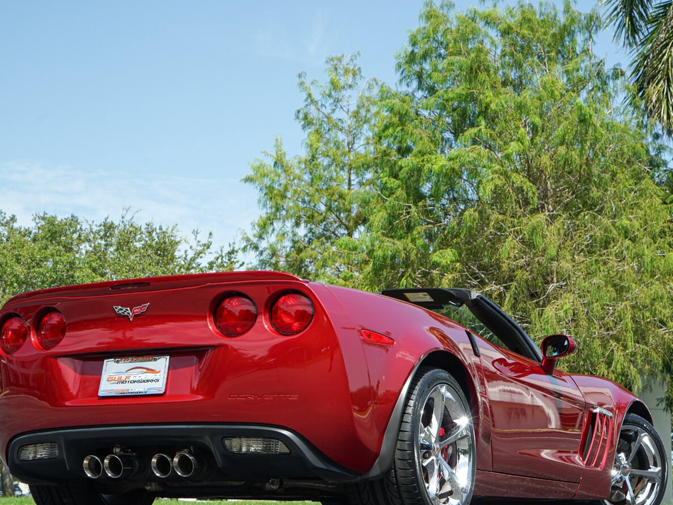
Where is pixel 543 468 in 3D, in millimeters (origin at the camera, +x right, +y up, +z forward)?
(1084, -1132, 4907)

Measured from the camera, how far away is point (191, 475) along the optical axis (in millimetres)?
3691

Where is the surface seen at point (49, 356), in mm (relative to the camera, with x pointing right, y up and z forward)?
(-1201, -434, 3898)

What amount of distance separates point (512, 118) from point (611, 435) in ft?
48.2

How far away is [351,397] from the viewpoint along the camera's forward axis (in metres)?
3.52

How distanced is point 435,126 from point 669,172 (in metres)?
5.51

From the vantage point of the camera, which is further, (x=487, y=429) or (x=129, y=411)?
(x=487, y=429)

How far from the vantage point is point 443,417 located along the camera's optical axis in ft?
13.5

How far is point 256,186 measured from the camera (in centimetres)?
2996

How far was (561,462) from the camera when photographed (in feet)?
16.8

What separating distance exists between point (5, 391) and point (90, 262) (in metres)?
30.4

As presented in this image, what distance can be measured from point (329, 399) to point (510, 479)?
4.98 ft

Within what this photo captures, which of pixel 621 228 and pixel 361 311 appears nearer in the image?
pixel 361 311

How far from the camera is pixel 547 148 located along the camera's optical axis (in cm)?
1970

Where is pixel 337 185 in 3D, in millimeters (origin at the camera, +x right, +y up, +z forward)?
(18, 2153, 30218)

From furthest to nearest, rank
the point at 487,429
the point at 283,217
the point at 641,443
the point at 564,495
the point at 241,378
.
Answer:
the point at 283,217 > the point at 641,443 > the point at 564,495 > the point at 487,429 > the point at 241,378

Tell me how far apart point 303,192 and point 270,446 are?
26.4 meters

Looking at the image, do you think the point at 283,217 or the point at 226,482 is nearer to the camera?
the point at 226,482

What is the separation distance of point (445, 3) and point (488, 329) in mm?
18646

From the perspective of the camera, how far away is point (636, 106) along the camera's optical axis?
1930 centimetres

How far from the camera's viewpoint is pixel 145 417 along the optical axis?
3.66 meters

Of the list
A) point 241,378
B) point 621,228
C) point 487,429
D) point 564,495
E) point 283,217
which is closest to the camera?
point 241,378

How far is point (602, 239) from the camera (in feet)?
61.1
